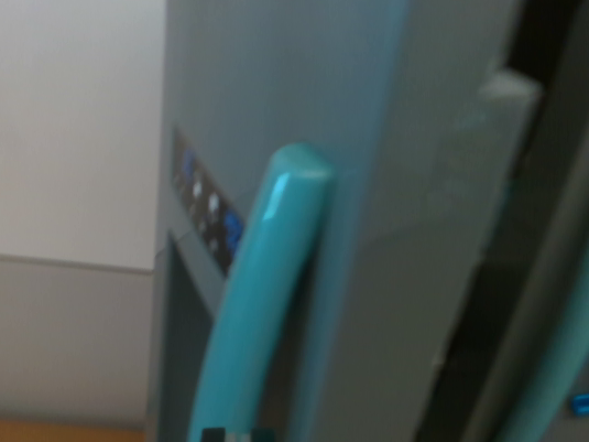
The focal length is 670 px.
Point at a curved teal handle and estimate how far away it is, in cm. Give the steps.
Location: (276, 243)
Opposite edges: (220, 306), (280, 326)
Span in pixels = √((280 - 220)² + (326 - 306)²) = 63 px
Actual span ≈ 1.8 cm
Depth = focal length · actual span / span in pixels = 670 · 1.8 / 63 = 19.1 cm
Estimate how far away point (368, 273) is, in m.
0.17
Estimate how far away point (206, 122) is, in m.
0.27
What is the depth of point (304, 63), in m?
0.18
